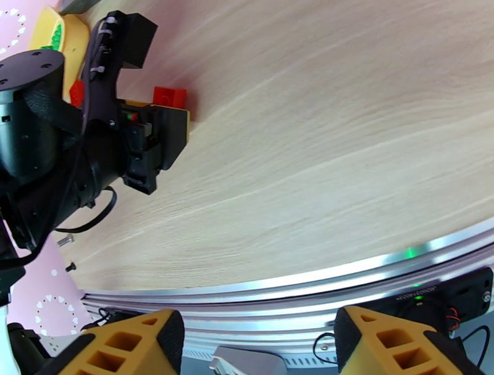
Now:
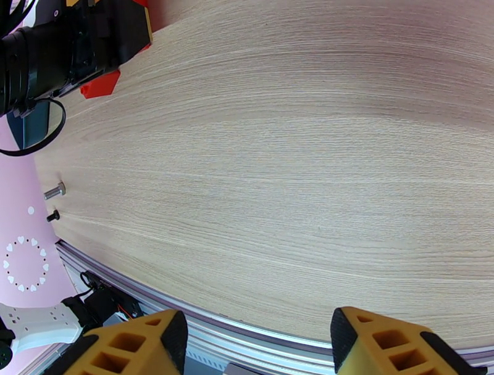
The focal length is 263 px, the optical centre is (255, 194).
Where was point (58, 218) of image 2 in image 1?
[75, 268]
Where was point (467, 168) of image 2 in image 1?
[269, 70]
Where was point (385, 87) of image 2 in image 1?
[195, 62]
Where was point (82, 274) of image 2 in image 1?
[100, 309]
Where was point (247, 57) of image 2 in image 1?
[134, 89]
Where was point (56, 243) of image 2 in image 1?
[82, 298]
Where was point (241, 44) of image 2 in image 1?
[130, 84]
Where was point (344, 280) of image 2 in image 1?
[237, 205]
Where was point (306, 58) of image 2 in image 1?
[157, 73]
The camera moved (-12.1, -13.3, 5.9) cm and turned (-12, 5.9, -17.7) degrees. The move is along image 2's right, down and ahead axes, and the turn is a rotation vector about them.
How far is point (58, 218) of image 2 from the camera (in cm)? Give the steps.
In image 1: (75, 268)
Lens distortion: too large to triangulate
Estimated depth ≈ 46.2 cm
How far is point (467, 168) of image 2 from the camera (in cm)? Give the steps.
In image 1: (269, 70)
Lens distortion: too large to triangulate
Estimated depth ≈ 13.8 cm
